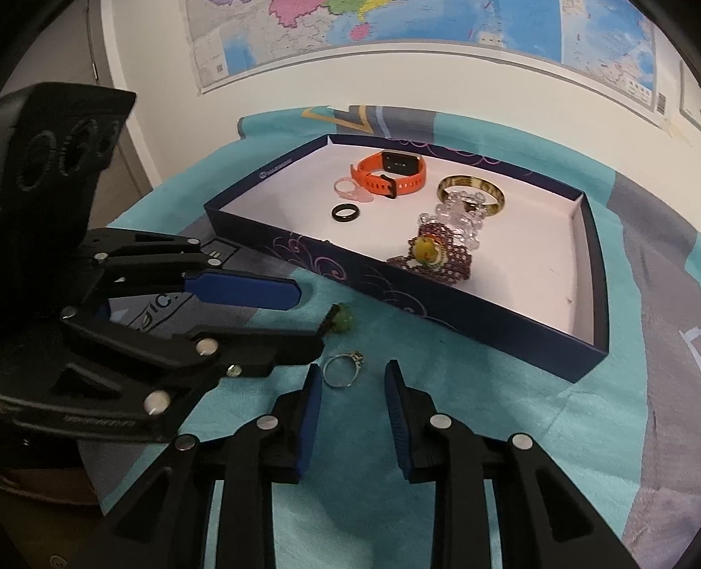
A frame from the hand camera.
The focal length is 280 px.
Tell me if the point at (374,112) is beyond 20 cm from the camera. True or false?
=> True.
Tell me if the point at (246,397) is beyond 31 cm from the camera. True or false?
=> False.
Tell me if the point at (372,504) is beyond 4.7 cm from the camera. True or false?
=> True.
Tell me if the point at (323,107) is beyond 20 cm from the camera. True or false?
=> True.
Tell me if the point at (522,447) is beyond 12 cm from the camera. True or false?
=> False.
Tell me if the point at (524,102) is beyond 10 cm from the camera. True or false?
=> True.
